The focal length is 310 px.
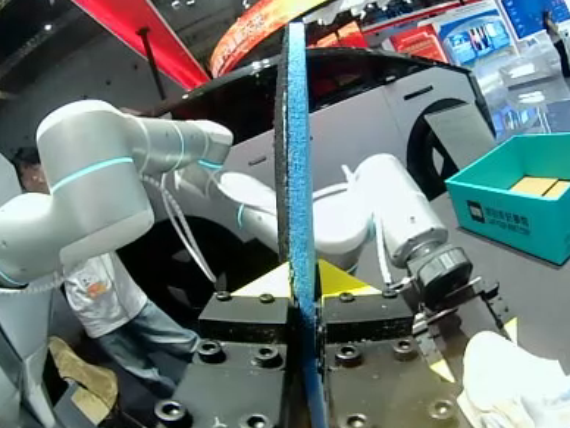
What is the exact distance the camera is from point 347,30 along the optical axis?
19.447 feet

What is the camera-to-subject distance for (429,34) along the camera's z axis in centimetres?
558.4

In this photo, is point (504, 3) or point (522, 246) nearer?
point (522, 246)

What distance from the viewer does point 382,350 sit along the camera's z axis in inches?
2.96

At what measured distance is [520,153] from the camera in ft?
2.334

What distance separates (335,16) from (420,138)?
5037 mm

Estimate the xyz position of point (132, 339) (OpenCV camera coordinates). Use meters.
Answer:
(-0.784, 0.685, 1.402)

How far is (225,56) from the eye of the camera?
19.325 ft

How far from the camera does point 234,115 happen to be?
2.645 metres

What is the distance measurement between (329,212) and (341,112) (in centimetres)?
224.7

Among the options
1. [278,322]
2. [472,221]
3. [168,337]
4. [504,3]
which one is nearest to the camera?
[278,322]

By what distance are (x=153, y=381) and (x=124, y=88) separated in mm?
6185

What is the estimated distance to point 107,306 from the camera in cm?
129.5

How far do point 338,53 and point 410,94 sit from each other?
76.6cm

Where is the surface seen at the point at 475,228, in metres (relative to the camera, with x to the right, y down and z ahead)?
(0.460, 0.056, 0.665)

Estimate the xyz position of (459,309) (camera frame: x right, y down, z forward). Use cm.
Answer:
(22.1, 13.6, 35.0)

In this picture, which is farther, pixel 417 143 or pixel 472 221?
pixel 417 143

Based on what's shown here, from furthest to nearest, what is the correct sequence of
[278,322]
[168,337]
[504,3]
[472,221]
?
[504,3] → [168,337] → [472,221] → [278,322]

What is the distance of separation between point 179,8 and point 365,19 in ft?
13.904

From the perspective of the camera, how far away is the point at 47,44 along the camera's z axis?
14.478 feet

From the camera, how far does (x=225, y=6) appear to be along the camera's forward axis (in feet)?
18.246

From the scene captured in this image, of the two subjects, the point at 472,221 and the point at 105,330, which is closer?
the point at 472,221

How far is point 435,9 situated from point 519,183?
7536 mm
